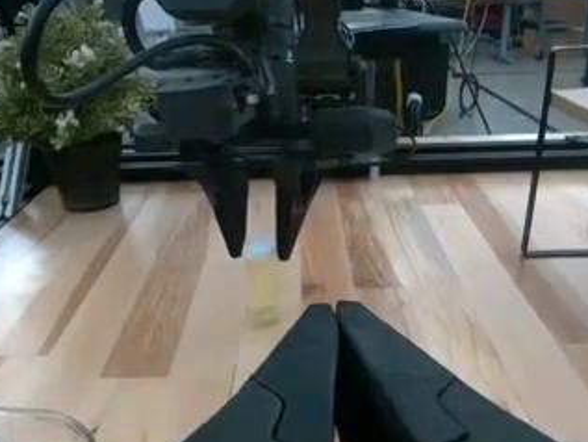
The camera sees pixel (x=449, y=149) at a depth of 79.3 centimetres.
From where the picture was taken, pixel (x=197, y=418) is about 35.7 centimetres away.
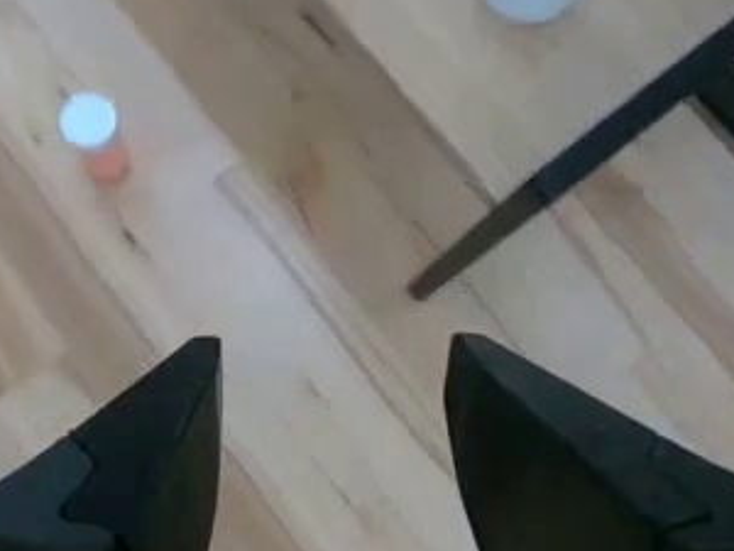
The camera sees pixel (x=160, y=13) at a depth of 42.8 centimetres.
From where the picture was taken, pixel (x=150, y=238) is about 40.2 centimetres away.
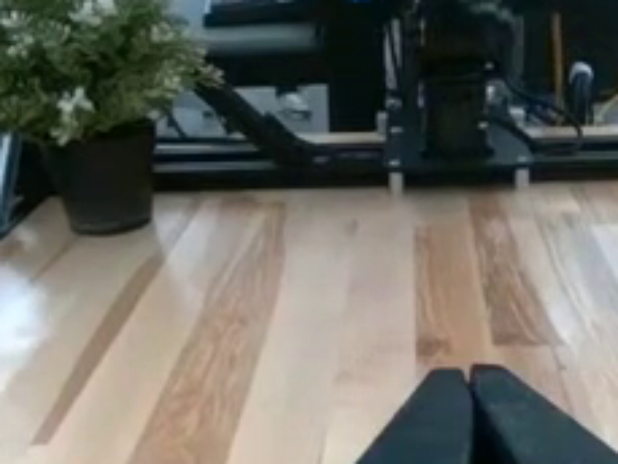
The camera sees pixel (x=268, y=306) at a depth of 55.3 centimetres.
From where the picture was taken, pixel (x=58, y=149) is about 66.6 centimetres away.
